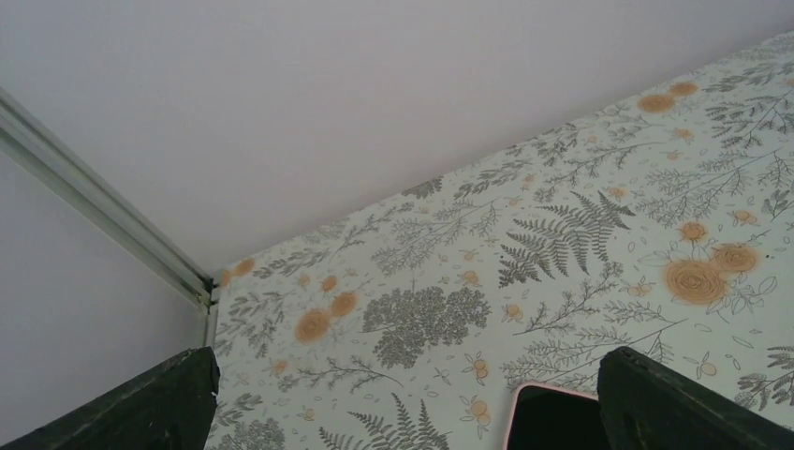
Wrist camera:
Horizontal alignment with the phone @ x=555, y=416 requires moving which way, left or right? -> right
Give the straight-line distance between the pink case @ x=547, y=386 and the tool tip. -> 274 mm
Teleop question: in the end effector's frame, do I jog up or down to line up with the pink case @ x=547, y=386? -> down
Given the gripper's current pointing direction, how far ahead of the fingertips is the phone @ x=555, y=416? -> 139 mm
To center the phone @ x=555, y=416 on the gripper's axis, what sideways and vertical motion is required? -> right by 112 mm, then down by 182 mm
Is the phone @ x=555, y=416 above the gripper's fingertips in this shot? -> no
